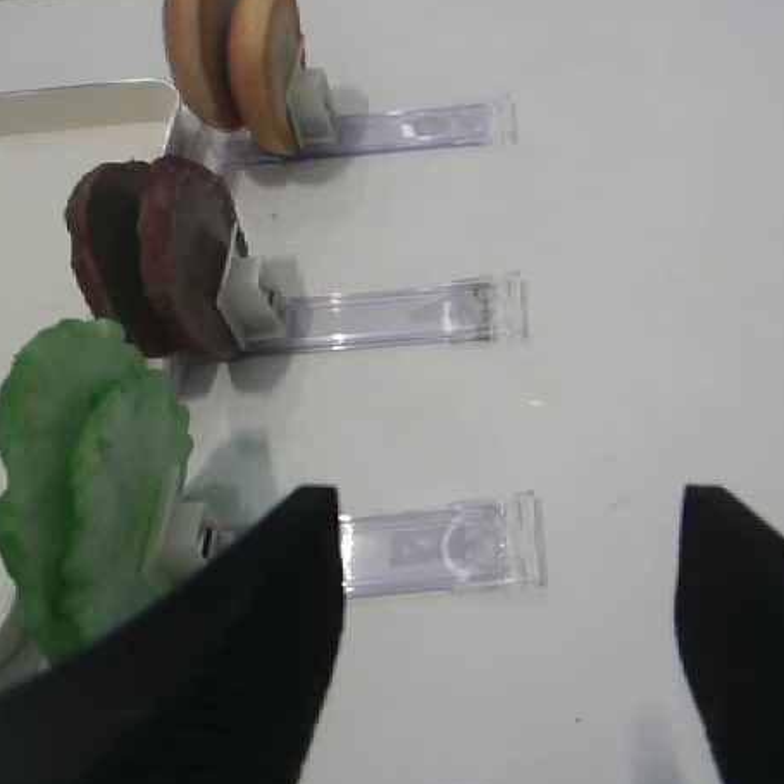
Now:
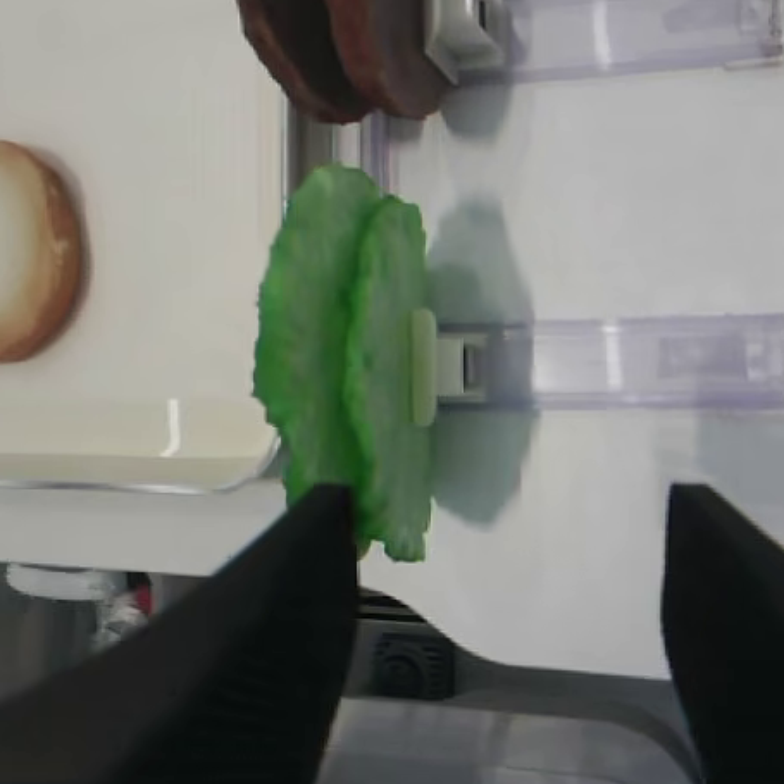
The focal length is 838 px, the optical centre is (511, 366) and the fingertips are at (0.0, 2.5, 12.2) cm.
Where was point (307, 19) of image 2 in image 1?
[124, 263]
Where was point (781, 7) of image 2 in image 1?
[490, 305]
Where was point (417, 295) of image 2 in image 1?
[169, 455]
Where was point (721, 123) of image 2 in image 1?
[448, 376]
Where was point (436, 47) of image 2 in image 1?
[226, 304]
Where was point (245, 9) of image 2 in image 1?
[76, 244]
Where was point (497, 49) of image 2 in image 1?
[280, 325]
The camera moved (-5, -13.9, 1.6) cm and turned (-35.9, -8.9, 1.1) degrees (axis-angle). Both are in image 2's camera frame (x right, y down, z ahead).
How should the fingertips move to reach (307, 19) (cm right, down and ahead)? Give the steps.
In image 1: (124, 263)
Lens distortion: small
Corrected for the turn = (124, 263) rotated by (35.9, 8.9, -1.1) degrees = (169, -369)
Disparity in y = -369 - 19 = -388 px
Pixels from centre = -369 - 366 = -735 px
Depth = (focal length · move down - pixels from centre · move ahead) / disparity = (838 · (-13.9) - (-735) · 1.6) / (-388) = (-11648.2 - (-1176)) / (-388) = -10472.2 / (-388) = 27.0 cm
Right of the camera = (x - centre x) · depth / focal length = (307 - 511) · 27.0 / 838 = -6.6 cm
Down from the camera = (y - centre y) · depth / focal length = (19 - 366) · 27.0 / 838 = -11.2 cm
From the fingertips = (right, down, depth) - fingertips = (-6.6, -11.2, 27.0) - (0.0, 2.5, 12.2) = (-6.6, -13.7, 14.8) cm
If I closed now, would that point be between the fingertips? no
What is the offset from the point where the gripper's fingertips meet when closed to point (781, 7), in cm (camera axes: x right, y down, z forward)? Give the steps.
In image 1: (490, 305)
Lens distortion: small
Corrected for the turn = (490, 305) rotated by (35.9, 8.9, -1.1) degrees = (632, -345)
Disparity in y = -345 - 7 = -352 px
Pixels from centre = -345 - 366 = -711 px
Depth = (focal length · move down - pixels from centre · move ahead) / disparity = (838 · (-13.9) - (-711) · 1.6) / (-352) = (-11648.2 - (-1137.6)) / (-352) = -10510.6 / (-352) = 29.9 cm
Right of the camera ≈ 9.5 cm
Down from the camera ≈ -12.6 cm
From the fingertips = (right, down, depth) - fingertips = (9.5, -12.6, 29.9) - (0.0, 2.5, 12.2) = (9.5, -15.1, 17.7) cm
If I closed now, would that point be between the fingertips? no
